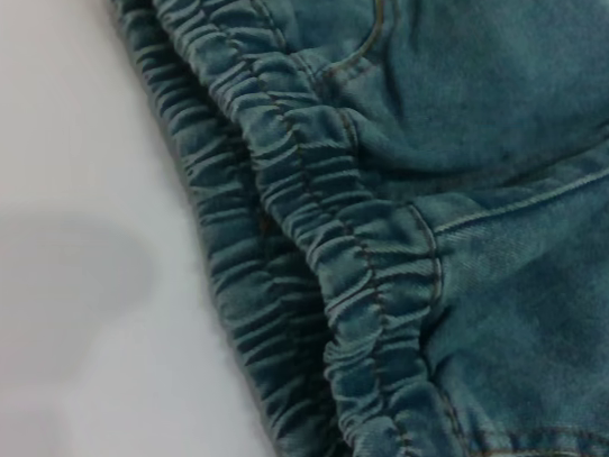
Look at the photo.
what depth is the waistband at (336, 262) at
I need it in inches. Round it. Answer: ~9 inches.
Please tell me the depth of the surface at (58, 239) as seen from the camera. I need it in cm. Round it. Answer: ~21 centimeters.
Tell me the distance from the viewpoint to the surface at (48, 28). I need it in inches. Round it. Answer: ~9 inches.
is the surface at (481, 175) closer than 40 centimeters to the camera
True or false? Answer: True.
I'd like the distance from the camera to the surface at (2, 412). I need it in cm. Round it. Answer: ~18 centimeters.
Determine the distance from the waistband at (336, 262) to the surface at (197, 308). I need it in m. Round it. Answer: ~0.05 meters.
